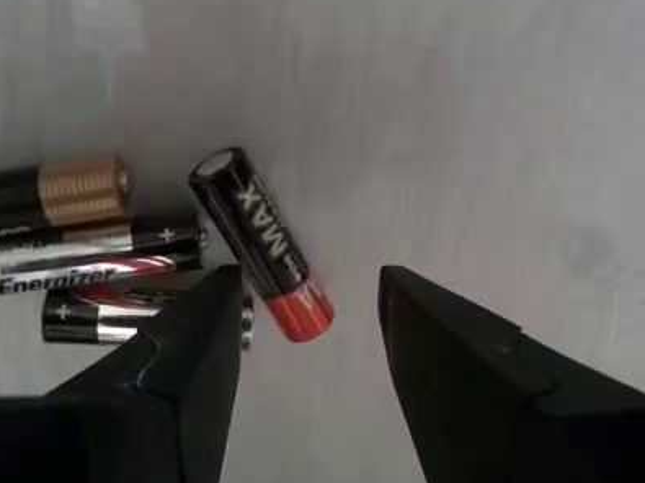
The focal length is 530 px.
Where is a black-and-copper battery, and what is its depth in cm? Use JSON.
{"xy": [53, 194], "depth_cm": 11.4}
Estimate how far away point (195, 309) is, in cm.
8.2
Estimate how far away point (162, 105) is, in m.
0.121
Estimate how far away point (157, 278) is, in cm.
12.6
